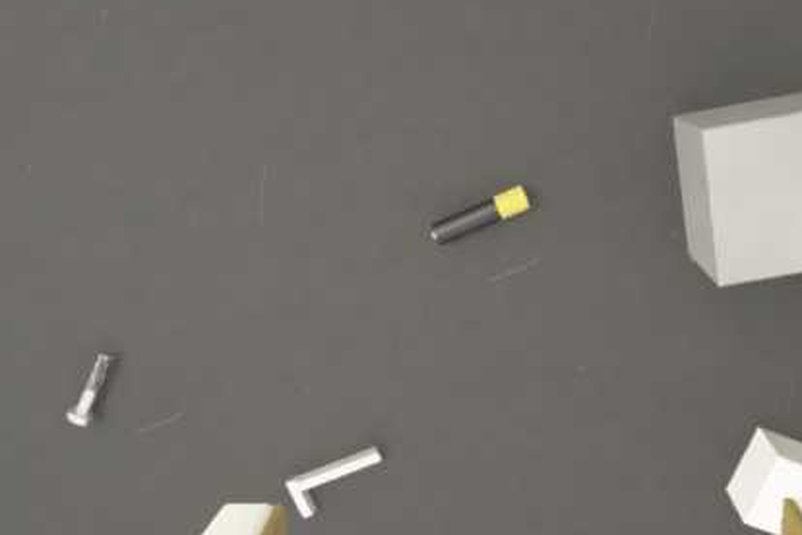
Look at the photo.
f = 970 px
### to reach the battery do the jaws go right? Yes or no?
No.

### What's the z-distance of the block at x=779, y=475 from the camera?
44.3 cm.

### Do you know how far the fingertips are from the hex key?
32.1 cm.

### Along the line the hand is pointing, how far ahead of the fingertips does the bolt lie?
28.2 cm.

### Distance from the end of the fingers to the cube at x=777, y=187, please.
25.2 cm.

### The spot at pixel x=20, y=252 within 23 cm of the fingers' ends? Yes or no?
No.

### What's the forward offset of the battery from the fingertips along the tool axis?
28.0 cm.

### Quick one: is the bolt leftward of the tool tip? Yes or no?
Yes.

